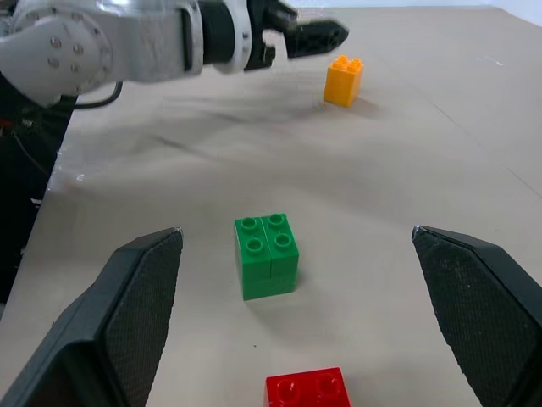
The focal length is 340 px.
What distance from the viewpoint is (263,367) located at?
17.3 cm

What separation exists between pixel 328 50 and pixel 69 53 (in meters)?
0.223

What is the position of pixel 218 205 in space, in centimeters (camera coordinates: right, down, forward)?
(-3.6, 0.2, 25.7)

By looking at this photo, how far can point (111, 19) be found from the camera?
0.211 m

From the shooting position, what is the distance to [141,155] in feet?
0.974

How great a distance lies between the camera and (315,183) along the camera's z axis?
0.276 meters

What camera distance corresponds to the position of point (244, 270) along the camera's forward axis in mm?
181

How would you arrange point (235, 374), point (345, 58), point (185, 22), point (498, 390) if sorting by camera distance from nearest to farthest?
point (498, 390) < point (235, 374) < point (185, 22) < point (345, 58)

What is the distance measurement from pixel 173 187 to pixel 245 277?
0.386ft

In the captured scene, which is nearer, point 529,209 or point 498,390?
point 498,390

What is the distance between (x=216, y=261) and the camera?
0.220m

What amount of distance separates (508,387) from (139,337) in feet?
0.244

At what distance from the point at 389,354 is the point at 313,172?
156 millimetres

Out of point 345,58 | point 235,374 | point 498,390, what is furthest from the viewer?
point 345,58

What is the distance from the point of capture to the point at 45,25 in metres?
0.198

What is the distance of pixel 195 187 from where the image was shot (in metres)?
0.271

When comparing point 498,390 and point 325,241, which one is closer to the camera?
point 498,390

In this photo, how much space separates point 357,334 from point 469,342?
0.391 ft

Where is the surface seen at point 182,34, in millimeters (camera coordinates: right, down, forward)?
(-61, -124, 242)

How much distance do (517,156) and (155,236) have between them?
1.154 ft

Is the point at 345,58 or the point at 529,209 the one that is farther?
the point at 345,58

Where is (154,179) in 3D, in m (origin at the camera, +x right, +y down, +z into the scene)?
(-0.092, -0.020, 0.275)

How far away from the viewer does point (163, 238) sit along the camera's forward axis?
8.8 cm
